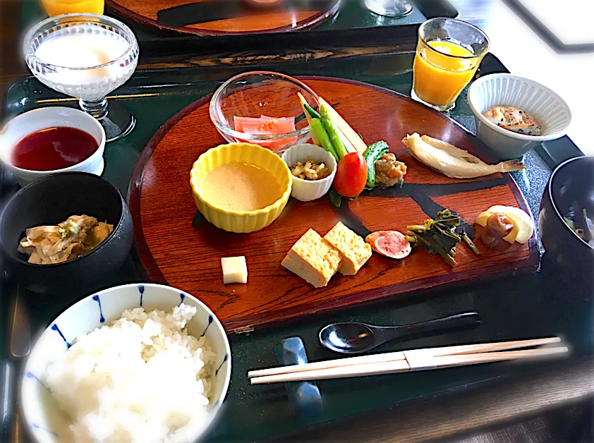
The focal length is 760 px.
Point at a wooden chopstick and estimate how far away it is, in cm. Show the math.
Pixel: (400, 356)
Edge pixels: (247, 373), (559, 339)
Apparent size = sqrt((559 - 247)^2 + (373 - 339)^2) = 314 px
Actual size: about 21.0 cm
Depth = focal length * actual size / apparent size = 760 * 21.0 / 314 = 50.8 cm
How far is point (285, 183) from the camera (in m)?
0.58
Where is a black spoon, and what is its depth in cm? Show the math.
Pixel: (385, 333)
Edge pixels: (320, 341), (480, 319)
Apparent size = sqrt((480 - 320)^2 + (341 - 319)^2) = 162 px
Actual size: about 11.1 cm
Depth = focal length * actual size / apparent size = 760 * 11.1 / 162 = 52.1 cm
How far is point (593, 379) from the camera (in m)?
0.55
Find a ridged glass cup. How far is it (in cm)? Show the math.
Pixel: (88, 75)
Edge pixels: (50, 17), (133, 128)
Apparent size = sqrt((133 - 50)^2 + (128 - 17)^2) = 139 px
Actual size: about 11.3 cm
Depth = focal length * actual size / apparent size = 760 * 11.3 / 139 = 61.8 cm
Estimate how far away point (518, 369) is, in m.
0.53
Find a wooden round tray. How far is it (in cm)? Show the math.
Pixel: (270, 243)
Edge pixels: (137, 229), (524, 201)
Apparent size = sqrt((524 - 137)^2 + (229 - 201)^2) = 388 px
Actual size: about 29.6 cm
Depth = focal length * actual size / apparent size = 760 * 29.6 / 388 = 58.0 cm
